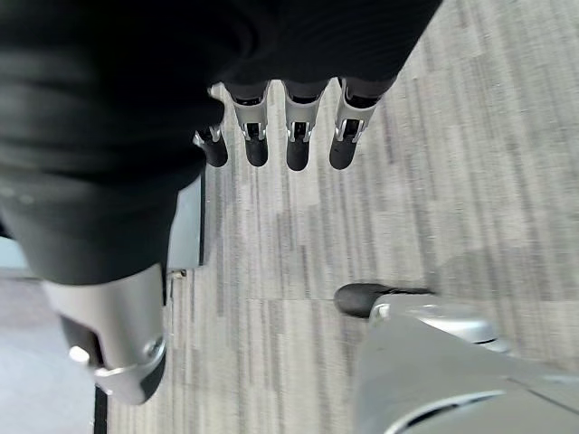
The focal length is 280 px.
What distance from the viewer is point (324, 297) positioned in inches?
25.17

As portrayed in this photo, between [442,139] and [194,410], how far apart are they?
0.91 metres

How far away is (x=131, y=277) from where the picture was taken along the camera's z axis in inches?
2.65

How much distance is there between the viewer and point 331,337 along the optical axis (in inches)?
24.40

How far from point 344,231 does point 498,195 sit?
0.28 m

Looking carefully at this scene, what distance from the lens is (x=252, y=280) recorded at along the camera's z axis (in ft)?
2.46

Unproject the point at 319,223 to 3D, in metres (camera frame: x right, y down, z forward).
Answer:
(0.101, -0.017, 0.665)

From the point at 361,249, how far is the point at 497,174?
0.875ft

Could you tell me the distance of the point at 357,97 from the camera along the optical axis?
11.8 centimetres

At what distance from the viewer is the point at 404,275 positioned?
0.56 meters

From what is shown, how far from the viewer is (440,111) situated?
21.93 inches

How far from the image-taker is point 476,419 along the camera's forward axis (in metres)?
0.13

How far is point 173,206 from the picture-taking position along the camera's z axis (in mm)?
73

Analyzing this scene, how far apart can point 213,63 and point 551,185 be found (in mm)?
605

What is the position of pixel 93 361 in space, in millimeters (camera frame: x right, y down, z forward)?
(-48, 34, 75)

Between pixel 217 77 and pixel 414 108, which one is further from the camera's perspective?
pixel 414 108

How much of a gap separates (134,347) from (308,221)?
0.62 metres

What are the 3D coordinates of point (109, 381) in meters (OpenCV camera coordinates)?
(-0.046, 0.042, 0.079)

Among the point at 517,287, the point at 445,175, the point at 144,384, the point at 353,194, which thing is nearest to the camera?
the point at 144,384

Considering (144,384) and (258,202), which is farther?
(258,202)

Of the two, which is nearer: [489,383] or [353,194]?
[489,383]

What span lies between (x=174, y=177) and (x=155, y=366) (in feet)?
0.19

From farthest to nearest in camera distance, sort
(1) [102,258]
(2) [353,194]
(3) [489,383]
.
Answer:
(2) [353,194], (3) [489,383], (1) [102,258]
